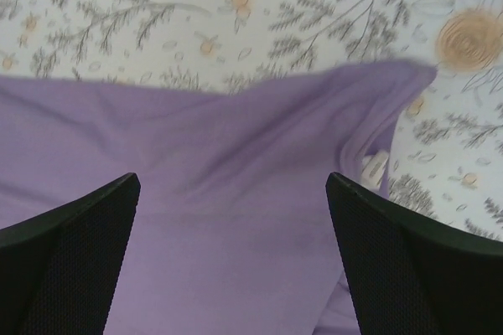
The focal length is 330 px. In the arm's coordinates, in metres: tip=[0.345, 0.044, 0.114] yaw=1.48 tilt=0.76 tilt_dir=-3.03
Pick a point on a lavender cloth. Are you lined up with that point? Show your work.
Lavender cloth: at (233, 255)
Going straight down, the gripper lands at: (260, 145)
Error right in the image ≈ -0.021 m
Error up in the image ≈ -0.091 m
Image right, in the arm's axes = (cos(yaw), sin(yaw)) = (cos(1.48), sin(1.48)) = (0.091, 0.996)
Image up, in the arm's axes = (-sin(yaw), cos(yaw)) = (-0.996, 0.091)
Move = error right × image right + error up × image up = -0.021 × (0.091, 0.996) + (-0.091) × (-0.996, 0.091) = (0.089, -0.029) m
Goal = tip + move = (0.345, 0.044) + (0.089, -0.029) = (0.434, 0.015) m
Distance to move = √(0.089² + (-0.029)²) = 0.094 m
Lined up (within 0.02 m)? 0.094 ≥ 0.02, so no
